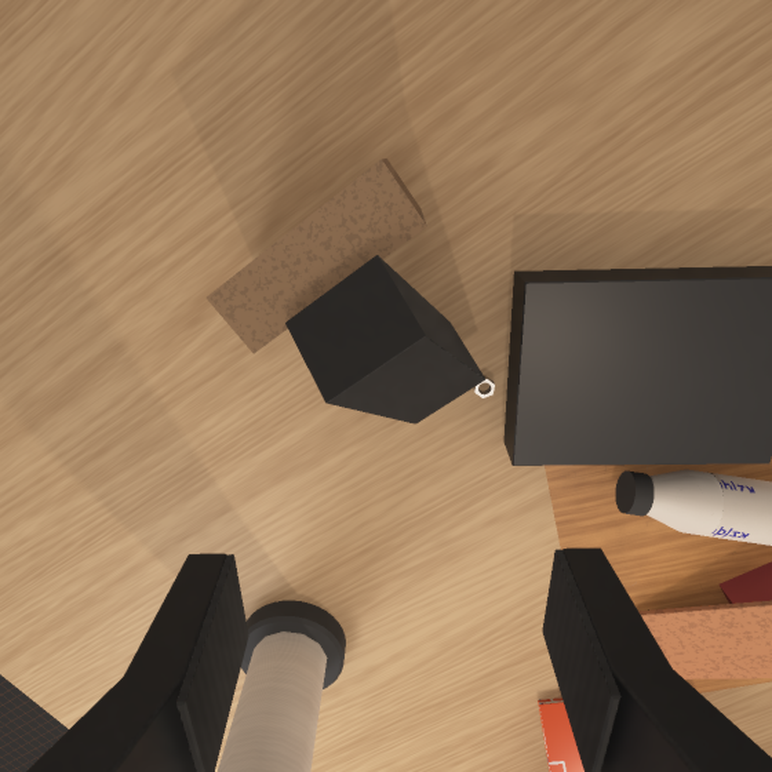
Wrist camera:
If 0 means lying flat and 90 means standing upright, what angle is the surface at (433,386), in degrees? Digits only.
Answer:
54
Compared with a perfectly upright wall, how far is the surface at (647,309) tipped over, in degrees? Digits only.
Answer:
90
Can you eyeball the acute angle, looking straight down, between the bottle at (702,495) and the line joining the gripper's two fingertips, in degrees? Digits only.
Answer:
10
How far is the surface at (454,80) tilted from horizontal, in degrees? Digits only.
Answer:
0
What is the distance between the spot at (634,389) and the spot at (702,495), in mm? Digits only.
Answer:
94
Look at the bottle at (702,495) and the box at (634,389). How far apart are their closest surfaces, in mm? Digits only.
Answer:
15
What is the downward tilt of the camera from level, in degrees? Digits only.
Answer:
68
